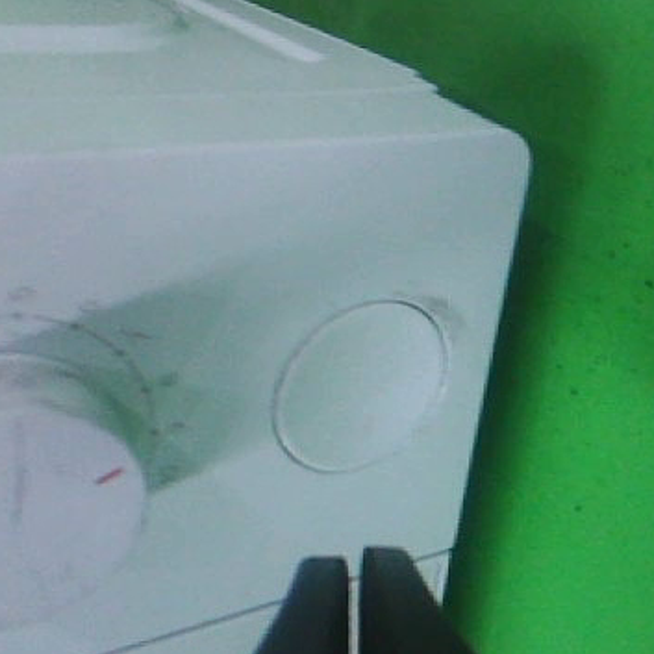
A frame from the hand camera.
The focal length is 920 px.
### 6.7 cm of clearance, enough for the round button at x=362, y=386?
yes

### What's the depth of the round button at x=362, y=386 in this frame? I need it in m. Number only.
0.163

